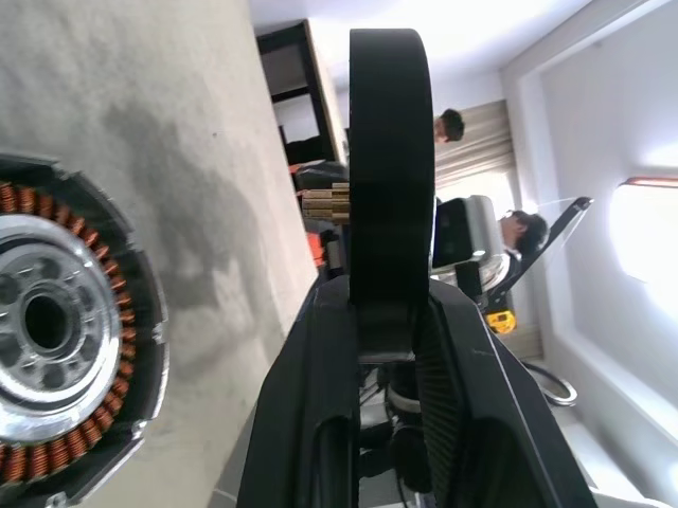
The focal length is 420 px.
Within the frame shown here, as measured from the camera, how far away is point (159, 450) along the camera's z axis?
181 millimetres

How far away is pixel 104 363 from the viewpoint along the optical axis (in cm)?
12.4

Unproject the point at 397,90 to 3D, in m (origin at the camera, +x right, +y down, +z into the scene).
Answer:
(0.011, -0.032, 0.078)

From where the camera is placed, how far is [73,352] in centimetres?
11.4

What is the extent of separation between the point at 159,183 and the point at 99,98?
53mm

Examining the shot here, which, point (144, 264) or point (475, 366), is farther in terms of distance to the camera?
point (144, 264)

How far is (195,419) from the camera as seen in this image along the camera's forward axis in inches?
8.51

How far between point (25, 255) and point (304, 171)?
0.168 m

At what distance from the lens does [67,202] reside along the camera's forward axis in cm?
12.7

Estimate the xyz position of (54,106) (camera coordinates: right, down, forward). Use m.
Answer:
(-0.111, -0.059, 0.157)

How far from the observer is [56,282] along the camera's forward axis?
11.3cm

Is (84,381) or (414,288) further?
(84,381)

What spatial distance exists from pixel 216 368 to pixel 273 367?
0.659 feet

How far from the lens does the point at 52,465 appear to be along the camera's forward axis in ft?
0.332

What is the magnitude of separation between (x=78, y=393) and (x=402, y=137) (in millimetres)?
110

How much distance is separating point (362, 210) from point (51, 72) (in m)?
0.157

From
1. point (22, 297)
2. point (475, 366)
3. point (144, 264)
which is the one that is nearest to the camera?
point (475, 366)

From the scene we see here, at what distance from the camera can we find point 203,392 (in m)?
0.231

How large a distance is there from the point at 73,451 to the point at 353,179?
0.104m

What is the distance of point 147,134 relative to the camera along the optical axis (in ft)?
0.736

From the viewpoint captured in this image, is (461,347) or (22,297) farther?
(22,297)

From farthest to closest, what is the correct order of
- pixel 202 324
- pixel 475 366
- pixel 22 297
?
pixel 202 324
pixel 22 297
pixel 475 366

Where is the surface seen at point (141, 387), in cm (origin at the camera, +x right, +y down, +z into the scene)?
(-6.7, 4.4, 13.7)
